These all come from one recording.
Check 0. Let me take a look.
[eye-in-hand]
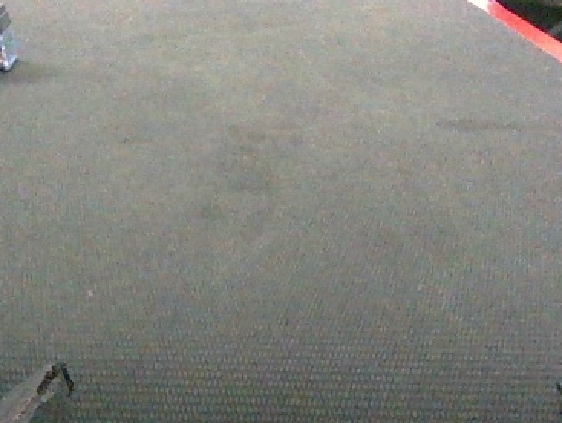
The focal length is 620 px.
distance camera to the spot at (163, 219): 25 centimetres
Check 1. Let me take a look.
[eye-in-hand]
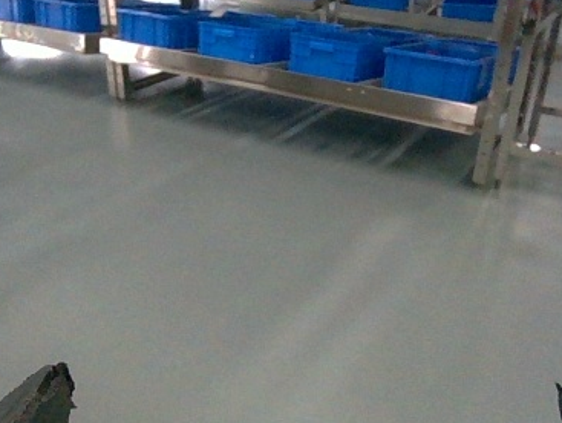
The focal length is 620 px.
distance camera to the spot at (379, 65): 262 centimetres
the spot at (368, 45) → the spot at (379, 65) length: 14 centimetres
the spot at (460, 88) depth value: 225 centimetres
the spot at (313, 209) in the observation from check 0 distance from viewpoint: 26 centimetres
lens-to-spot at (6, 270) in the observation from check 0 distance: 22 centimetres
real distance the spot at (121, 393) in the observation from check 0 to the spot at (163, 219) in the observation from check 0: 8 centimetres
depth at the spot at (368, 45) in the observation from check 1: 250 centimetres
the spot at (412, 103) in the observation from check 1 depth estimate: 234 centimetres
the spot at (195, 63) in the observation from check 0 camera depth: 44 centimetres
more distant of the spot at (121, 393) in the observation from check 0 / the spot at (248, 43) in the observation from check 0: the spot at (248, 43) in the observation from check 0
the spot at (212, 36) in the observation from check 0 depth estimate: 52 centimetres
